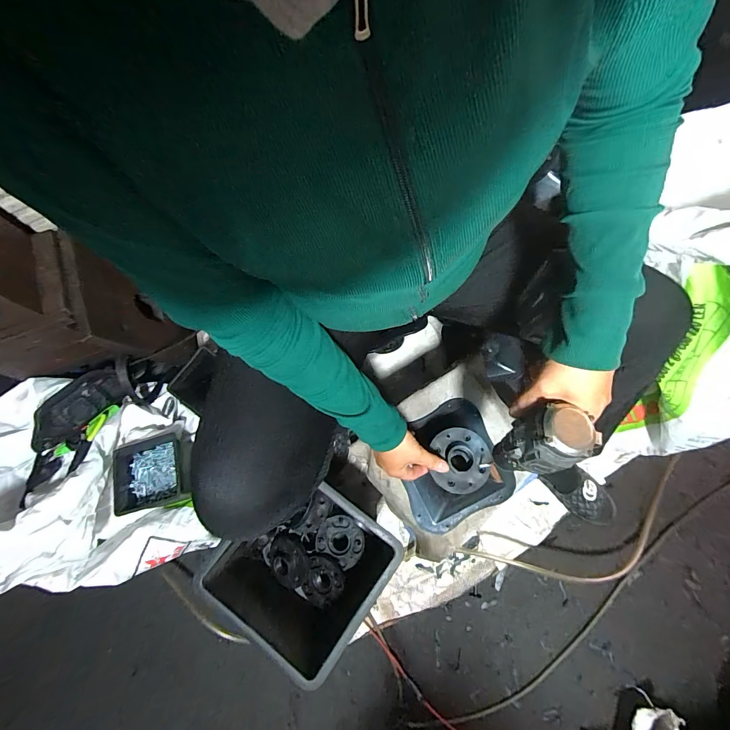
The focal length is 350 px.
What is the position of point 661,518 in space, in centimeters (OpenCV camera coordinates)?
(67.2, 34.9, 80.4)

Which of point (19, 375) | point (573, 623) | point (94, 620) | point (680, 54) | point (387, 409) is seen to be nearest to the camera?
point (680, 54)

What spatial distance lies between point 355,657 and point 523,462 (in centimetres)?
69.4

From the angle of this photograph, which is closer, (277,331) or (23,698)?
(277,331)

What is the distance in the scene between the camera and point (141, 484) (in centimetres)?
71.0

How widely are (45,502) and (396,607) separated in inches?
27.43

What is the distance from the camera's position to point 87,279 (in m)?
0.647

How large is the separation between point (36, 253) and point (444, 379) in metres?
0.796

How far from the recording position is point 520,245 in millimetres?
480

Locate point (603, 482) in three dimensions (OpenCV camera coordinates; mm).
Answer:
(548, 270, 815)

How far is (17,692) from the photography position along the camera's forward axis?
2.338 feet

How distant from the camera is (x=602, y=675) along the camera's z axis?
733mm

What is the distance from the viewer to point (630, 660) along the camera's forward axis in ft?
2.399

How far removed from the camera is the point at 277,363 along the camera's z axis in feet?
1.270

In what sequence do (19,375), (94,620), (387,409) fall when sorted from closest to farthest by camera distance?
1. (387,409)
2. (19,375)
3. (94,620)

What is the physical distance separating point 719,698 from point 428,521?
726mm

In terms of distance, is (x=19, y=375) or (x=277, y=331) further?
(x=19, y=375)

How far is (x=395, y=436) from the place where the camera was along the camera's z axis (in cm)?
47.4

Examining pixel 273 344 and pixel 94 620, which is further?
pixel 94 620

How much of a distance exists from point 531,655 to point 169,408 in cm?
94.5

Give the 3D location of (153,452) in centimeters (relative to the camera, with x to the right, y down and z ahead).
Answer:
(-43.0, 17.8, 72.3)

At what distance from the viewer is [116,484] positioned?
683mm

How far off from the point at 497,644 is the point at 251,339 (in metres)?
0.847
